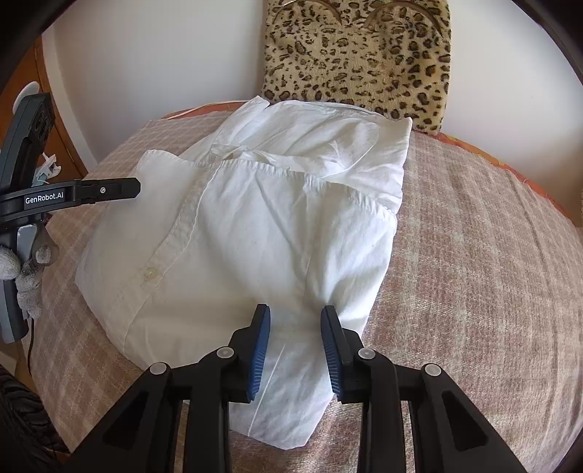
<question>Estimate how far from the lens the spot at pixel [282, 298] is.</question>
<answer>approx. 4.8 inches</answer>
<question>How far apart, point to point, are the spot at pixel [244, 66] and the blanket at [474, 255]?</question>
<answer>approx. 24.0 inches</answer>
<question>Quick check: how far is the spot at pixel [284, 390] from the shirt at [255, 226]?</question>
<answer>approx. 3.8 inches</answer>
